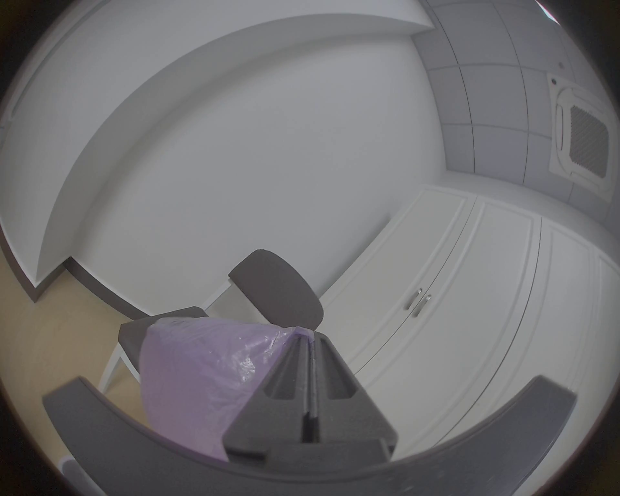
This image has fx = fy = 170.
**How far is the surface at 202,254 from where the picture was taken? Give it in centimetres.**
68.5 cm

**What's the distance to the surface at 423,139 from the camera position? Give it in centimetres.**
117.7 cm

**What's the camera depth reading for the surface at 386,239? Give it in centimetres.**
87.1 cm

**Which is the closer of the two, the surface at 356,200 or the surface at 373,349?**
The surface at 373,349

**The surface at 216,209 is how far from the camera? Give it in centimetres.**
65.0 cm

**Tell me if the surface at 304,185 is nearer to the camera than 43 cm. Yes or no?**
No

